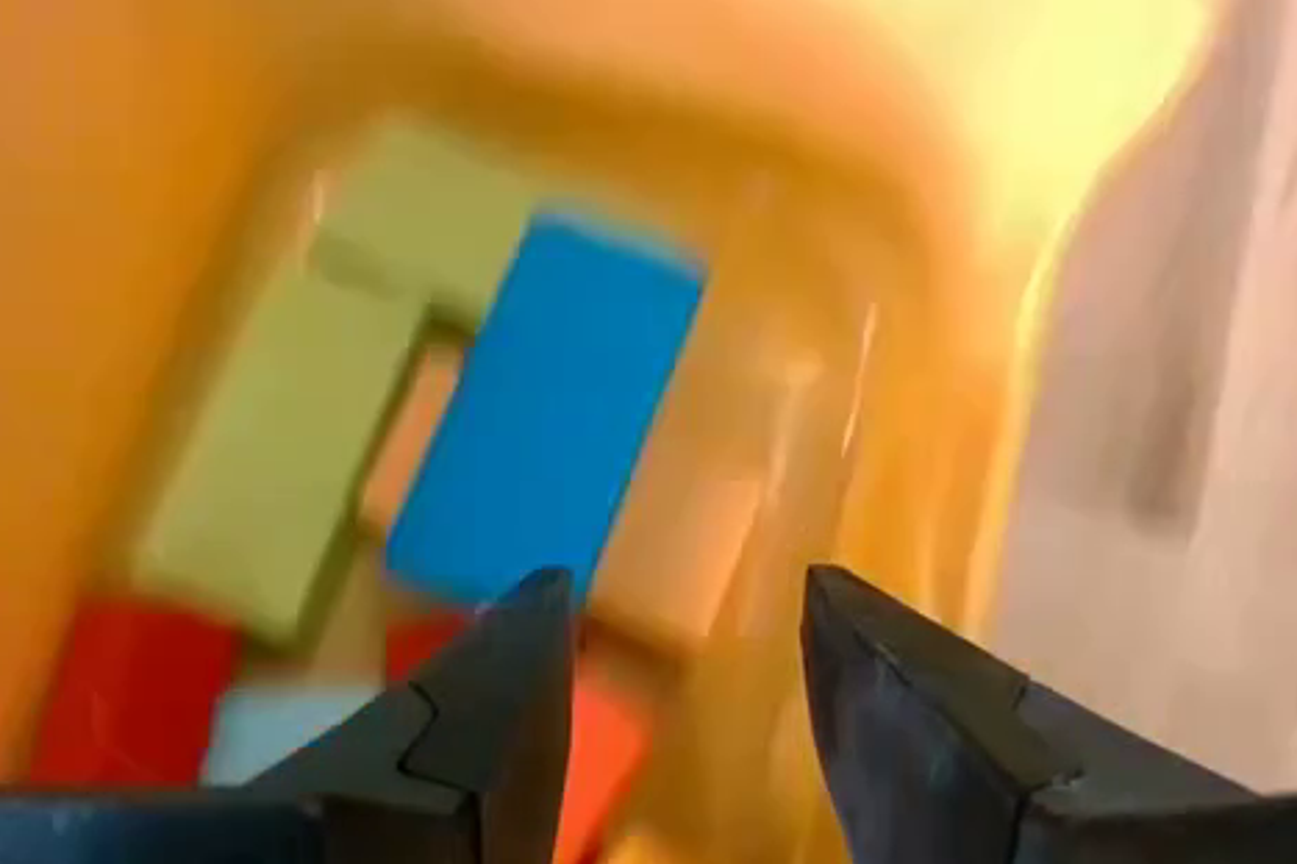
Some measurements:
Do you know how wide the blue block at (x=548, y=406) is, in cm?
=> 2.9 cm
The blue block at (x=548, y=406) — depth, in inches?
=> 5.3 in
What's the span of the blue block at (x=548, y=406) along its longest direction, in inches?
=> 2.3 in
